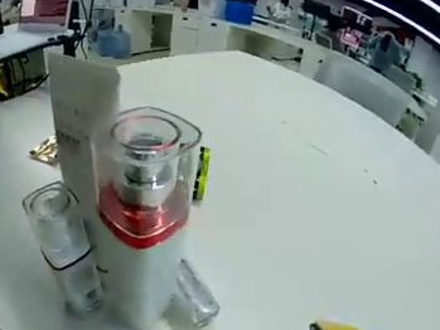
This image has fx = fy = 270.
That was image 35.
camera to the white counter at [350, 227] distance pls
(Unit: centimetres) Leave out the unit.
33.9
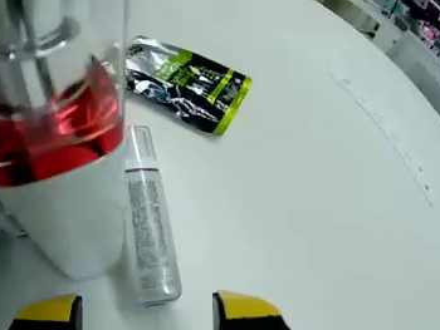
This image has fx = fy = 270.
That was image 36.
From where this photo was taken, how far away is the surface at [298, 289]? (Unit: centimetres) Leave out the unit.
17.7
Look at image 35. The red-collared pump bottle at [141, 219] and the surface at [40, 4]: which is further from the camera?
surface at [40, 4]
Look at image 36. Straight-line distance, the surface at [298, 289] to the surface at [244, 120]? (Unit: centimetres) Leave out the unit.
16.3
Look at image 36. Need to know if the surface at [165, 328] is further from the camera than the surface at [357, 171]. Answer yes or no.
no
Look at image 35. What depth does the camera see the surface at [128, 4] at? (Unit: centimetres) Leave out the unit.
306.2
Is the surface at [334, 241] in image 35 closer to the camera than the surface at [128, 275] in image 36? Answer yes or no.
no
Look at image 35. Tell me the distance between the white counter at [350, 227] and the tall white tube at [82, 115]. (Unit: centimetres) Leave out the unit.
35.4
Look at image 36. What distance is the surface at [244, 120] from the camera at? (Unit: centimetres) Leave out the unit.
26.2
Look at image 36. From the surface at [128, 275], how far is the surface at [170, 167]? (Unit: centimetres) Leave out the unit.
8.9
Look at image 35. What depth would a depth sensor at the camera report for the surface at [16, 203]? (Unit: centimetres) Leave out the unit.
24.2
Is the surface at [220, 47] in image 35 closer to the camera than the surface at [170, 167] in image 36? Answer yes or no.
no
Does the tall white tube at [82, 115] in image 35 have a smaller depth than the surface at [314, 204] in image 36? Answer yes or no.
yes
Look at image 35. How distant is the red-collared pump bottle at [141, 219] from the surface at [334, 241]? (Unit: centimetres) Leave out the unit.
28.2
